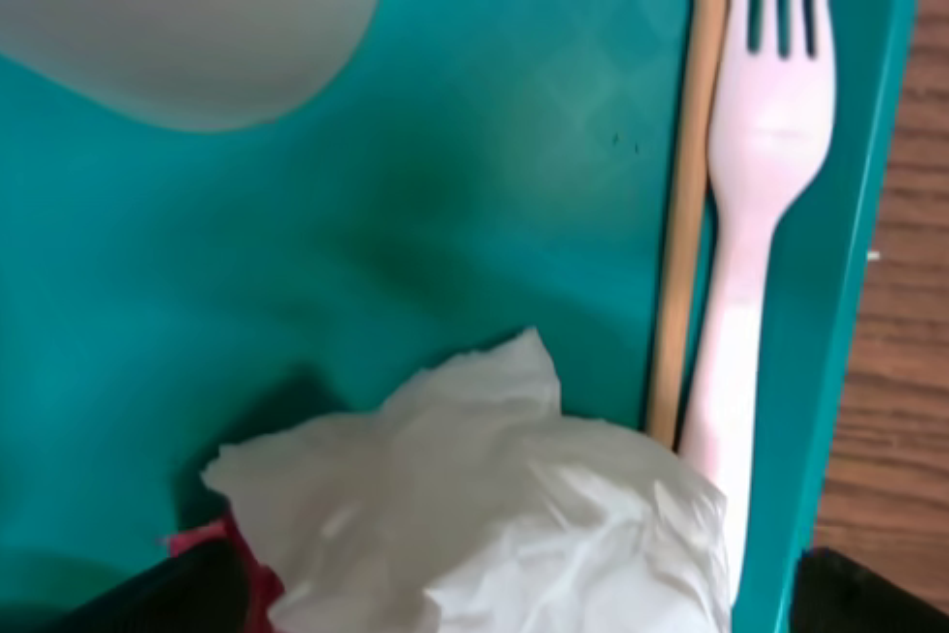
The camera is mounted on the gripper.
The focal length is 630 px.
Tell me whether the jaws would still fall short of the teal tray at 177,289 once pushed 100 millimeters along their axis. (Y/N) N
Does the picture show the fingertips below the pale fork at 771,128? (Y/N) Y
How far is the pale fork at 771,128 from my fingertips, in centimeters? 10.1 centimeters
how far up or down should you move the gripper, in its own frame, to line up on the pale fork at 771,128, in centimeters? 5.6 centimeters up
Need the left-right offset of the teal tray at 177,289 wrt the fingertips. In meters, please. 0.073 meters left
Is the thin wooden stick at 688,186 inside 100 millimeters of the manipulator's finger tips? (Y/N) Y
